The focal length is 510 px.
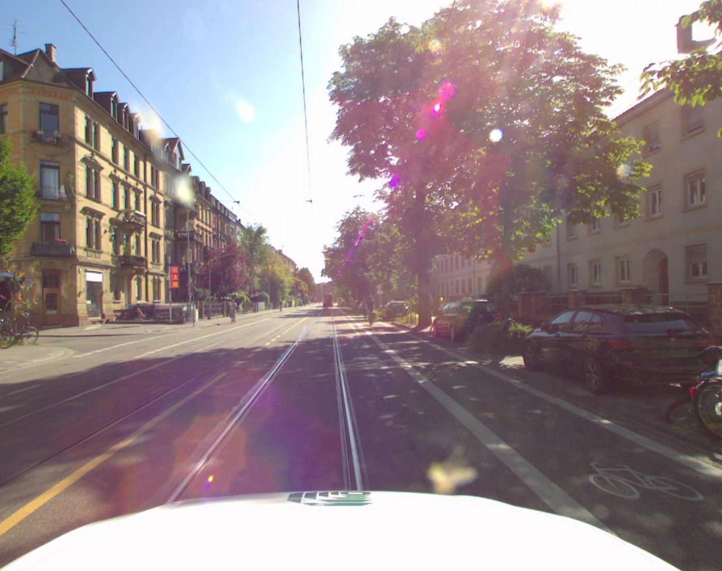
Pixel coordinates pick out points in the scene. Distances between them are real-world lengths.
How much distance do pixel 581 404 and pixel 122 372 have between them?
9154mm

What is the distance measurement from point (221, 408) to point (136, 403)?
1547 mm

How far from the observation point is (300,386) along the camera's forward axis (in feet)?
29.3

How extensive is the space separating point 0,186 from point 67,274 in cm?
1450

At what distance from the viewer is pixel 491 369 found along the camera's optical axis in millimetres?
11344

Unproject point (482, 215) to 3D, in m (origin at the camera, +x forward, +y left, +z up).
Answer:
(15.28, -3.48, 2.02)

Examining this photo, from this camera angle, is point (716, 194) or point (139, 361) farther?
point (716, 194)

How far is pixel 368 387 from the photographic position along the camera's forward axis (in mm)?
8802

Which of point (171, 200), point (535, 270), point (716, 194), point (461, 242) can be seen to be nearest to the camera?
point (461, 242)

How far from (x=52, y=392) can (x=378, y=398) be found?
564cm

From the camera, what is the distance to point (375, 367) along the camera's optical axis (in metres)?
11.4

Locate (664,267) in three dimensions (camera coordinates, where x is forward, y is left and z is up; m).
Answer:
(25.39, -14.24, 0.79)

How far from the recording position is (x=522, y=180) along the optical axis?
13.8 metres

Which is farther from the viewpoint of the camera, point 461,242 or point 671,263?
point 671,263

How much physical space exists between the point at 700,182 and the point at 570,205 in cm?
1182

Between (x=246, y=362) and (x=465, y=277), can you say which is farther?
(x=465, y=277)

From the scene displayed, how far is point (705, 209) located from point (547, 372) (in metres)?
15.4

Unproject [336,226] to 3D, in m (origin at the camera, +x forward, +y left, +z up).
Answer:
(67.04, 3.45, 7.63)

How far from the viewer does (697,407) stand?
6.13 meters

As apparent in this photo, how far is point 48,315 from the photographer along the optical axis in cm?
3141

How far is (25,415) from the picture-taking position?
6.72 m

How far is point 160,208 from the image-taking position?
49.6 metres

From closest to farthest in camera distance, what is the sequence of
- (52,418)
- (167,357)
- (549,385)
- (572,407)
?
(52,418)
(572,407)
(549,385)
(167,357)
